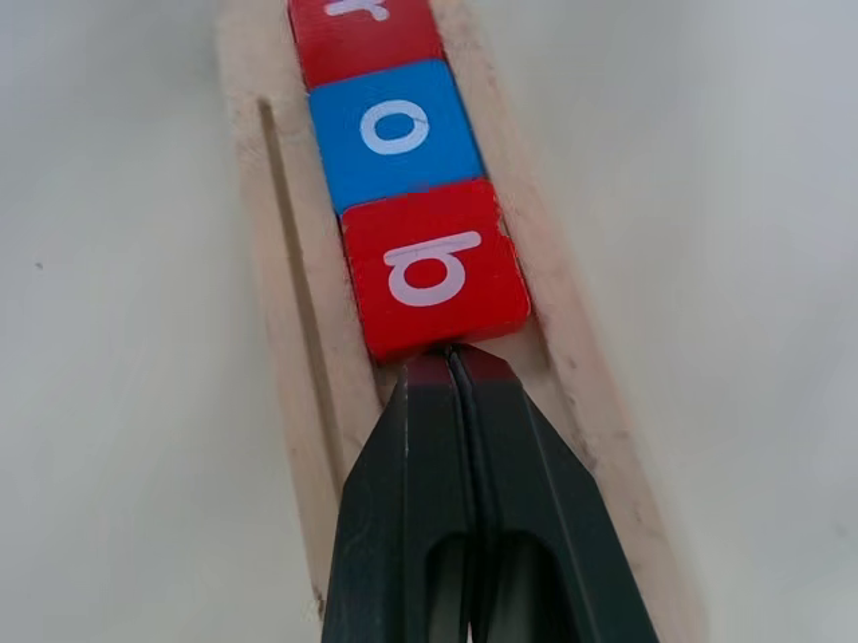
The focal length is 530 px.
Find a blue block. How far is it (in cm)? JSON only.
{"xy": [394, 137], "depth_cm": 10.7}
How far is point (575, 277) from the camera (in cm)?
10.3
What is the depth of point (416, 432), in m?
0.07
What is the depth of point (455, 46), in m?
0.12
